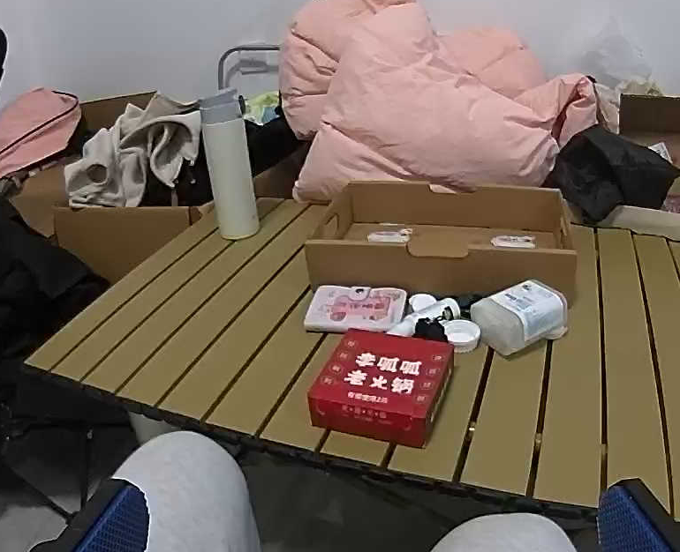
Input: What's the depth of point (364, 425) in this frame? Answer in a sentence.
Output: In this image, the depth of point (364, 425) is roughly 43.5 cm.
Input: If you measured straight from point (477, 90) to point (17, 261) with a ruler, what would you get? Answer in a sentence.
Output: The straight-line distance between point (477, 90) and point (17, 261) is 85.9 cm.
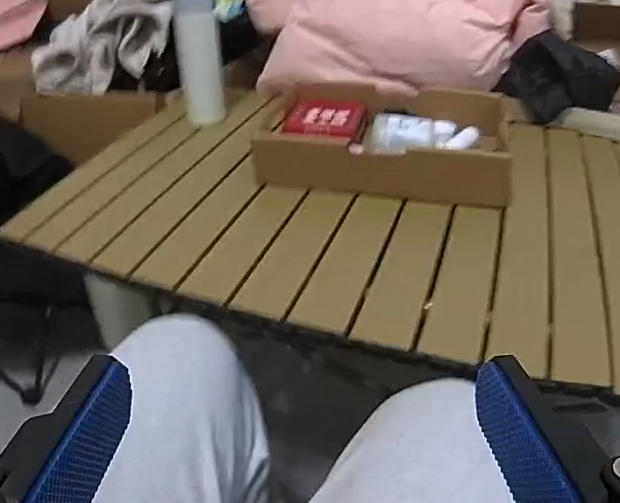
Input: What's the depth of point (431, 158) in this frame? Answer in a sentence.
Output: In this image, the depth of point (431, 158) is roughly 58.4 cm.
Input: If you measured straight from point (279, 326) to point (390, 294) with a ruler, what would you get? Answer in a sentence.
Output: The straight-line distance between point (279, 326) and point (390, 294) is 10.8 cm.
